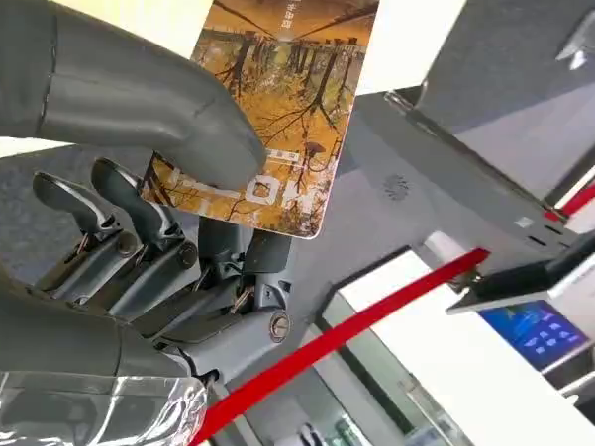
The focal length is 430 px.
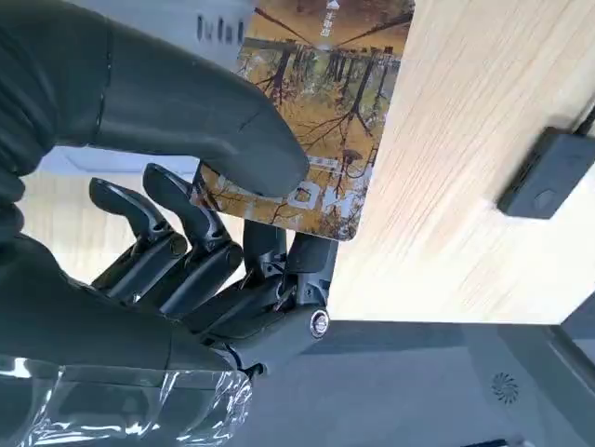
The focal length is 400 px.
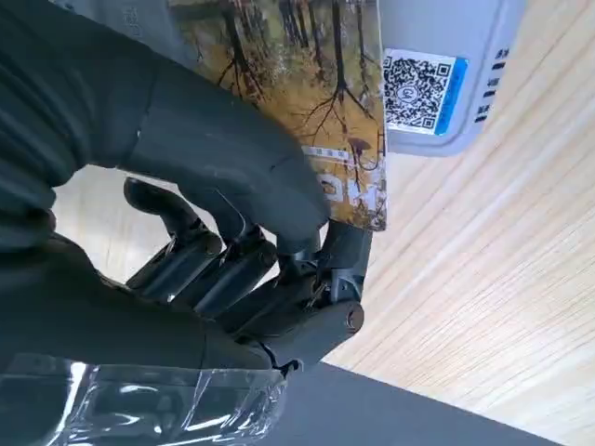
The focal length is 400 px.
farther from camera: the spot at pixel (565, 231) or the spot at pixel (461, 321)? the spot at pixel (461, 321)
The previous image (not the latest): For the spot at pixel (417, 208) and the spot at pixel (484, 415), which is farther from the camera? the spot at pixel (484, 415)
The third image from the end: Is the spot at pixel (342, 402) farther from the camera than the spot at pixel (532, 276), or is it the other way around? the spot at pixel (342, 402)
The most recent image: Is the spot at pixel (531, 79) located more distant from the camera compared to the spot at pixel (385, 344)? nope
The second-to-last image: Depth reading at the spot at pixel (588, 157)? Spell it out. one foot
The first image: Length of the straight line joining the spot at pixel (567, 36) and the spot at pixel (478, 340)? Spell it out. seven feet
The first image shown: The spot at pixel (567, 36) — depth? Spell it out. ten feet
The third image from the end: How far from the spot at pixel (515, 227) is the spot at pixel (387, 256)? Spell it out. eight feet
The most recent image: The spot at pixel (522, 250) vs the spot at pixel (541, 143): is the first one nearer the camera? nope
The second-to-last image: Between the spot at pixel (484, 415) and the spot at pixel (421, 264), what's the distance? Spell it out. ten feet
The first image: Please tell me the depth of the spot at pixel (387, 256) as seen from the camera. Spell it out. thirteen feet
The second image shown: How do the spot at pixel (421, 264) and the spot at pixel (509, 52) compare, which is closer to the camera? the spot at pixel (509, 52)
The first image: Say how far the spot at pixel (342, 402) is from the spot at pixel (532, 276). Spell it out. nine feet
